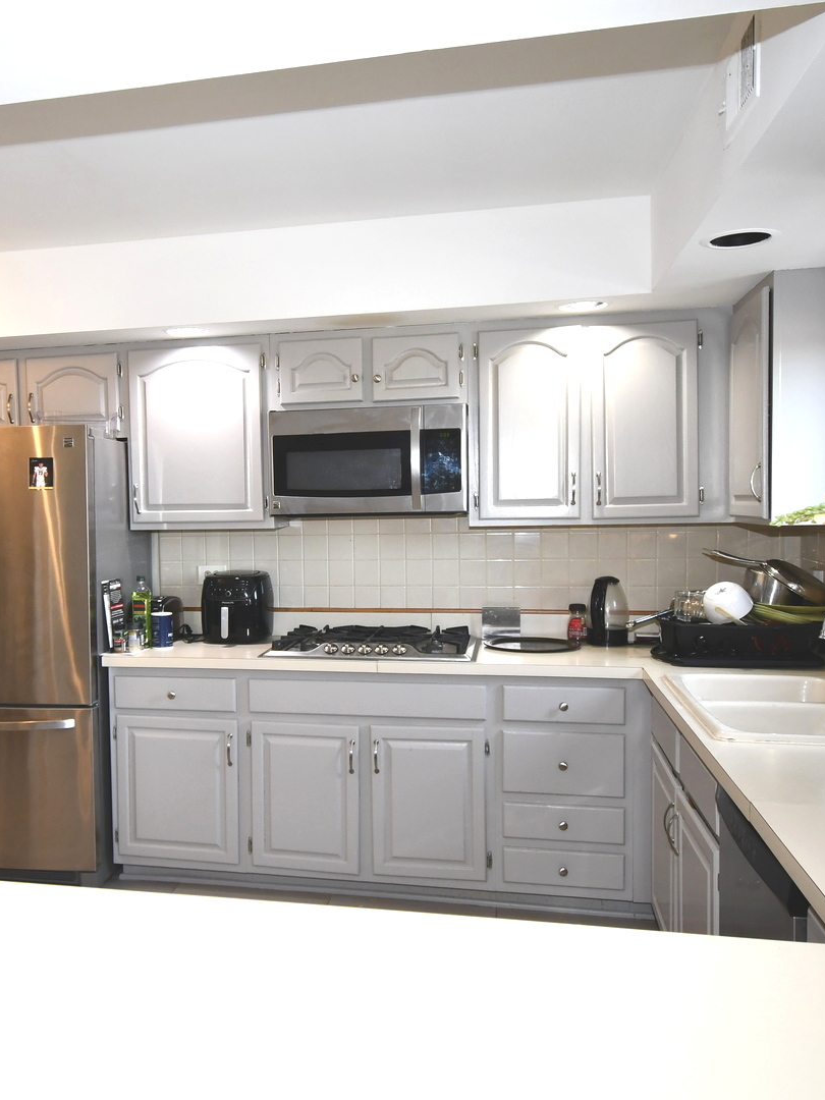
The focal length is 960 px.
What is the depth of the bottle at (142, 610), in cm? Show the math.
Edge pixels: (145, 577), (144, 643)
True size ≈ 27.0 cm
Size in pixels = √((145 - 144)² + (643 - 577)²) = 66 px
Depth = focal length × true size / size in pixels = 960 × 27.0 / 66 = 392.7 cm
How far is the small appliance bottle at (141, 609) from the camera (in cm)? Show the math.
Edge pixels: (145, 577), (143, 636)
True size ≈ 24.3 cm
Size in pixels = √((145 - 143)² + (636 - 577)²) = 59 px
Depth = focal length × true size / size in pixels = 960 × 24.3 / 59 = 395.4 cm
